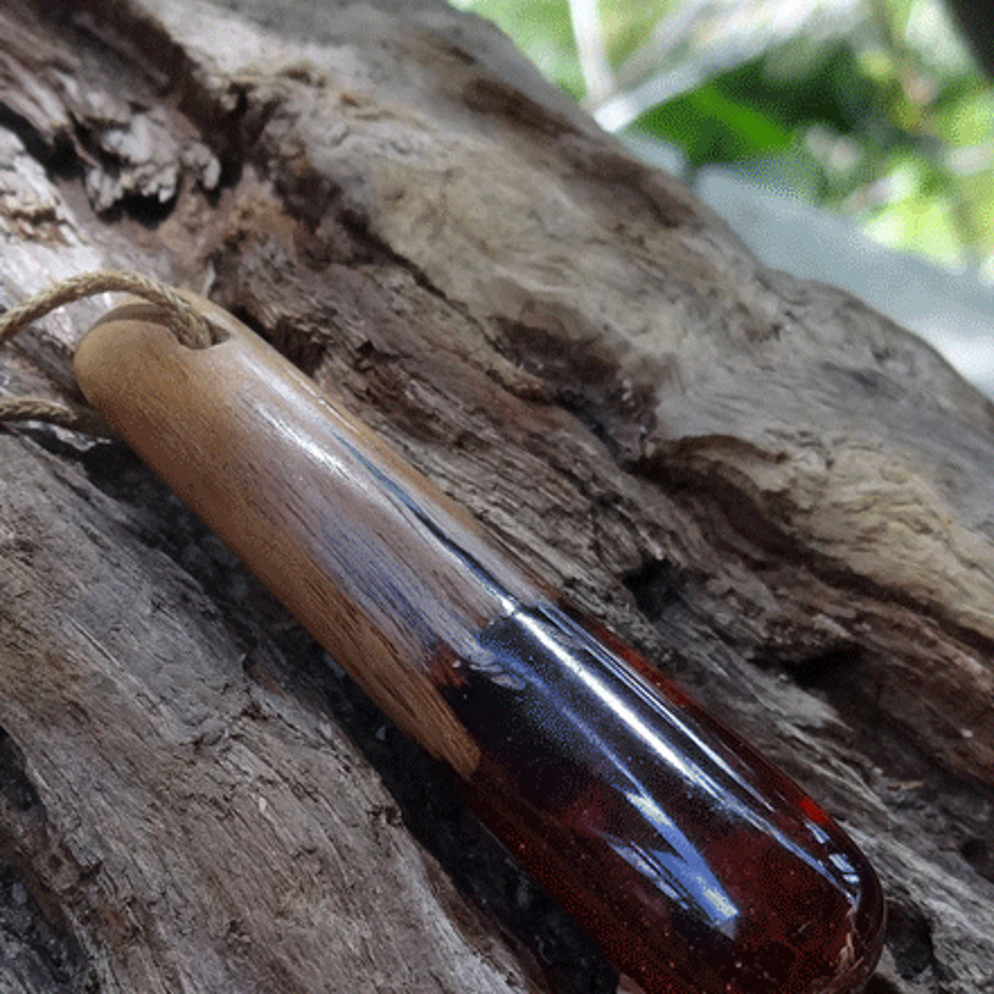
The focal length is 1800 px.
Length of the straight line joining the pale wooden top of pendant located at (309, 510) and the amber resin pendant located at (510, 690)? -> roughly 1.5 cm
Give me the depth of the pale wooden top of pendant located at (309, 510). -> roughly 9.6 cm
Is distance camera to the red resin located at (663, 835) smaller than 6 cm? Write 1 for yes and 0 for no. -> 0
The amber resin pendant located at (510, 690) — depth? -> roughly 9.1 cm
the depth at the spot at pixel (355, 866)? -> roughly 9.3 cm
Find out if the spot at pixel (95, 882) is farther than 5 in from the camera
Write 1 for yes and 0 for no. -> 0
